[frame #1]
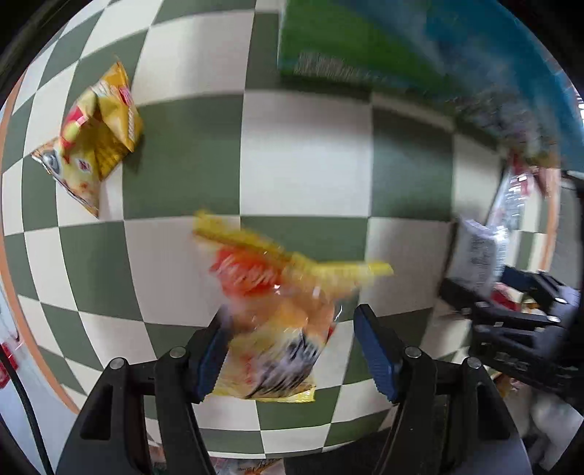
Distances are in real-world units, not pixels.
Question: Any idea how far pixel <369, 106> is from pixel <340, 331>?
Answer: Approx. 5 inches

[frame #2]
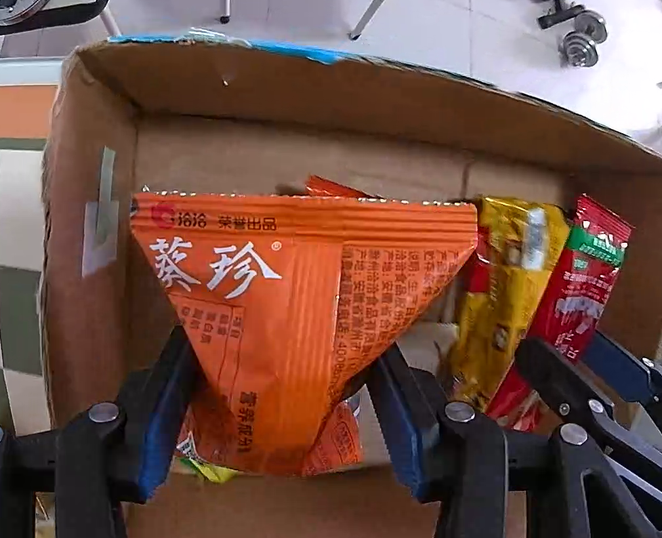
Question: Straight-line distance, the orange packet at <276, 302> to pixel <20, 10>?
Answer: Approx. 24 inches

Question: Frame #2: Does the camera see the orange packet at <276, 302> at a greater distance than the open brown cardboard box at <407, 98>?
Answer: No

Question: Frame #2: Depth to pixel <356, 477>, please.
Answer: Approx. 10 inches

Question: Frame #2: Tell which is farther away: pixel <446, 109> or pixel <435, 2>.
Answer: Pixel <435, 2>

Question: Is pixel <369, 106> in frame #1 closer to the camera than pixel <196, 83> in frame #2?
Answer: Yes

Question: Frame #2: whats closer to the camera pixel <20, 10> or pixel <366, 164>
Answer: Pixel <366, 164>

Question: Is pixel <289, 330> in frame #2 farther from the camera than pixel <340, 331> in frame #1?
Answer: No

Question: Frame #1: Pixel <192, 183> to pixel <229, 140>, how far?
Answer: Approx. 1 inch

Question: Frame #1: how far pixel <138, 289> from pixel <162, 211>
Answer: Approx. 2 inches

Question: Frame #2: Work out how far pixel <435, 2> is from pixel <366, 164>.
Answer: Approx. 40 inches

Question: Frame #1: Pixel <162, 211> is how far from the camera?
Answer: Approx. 4 inches

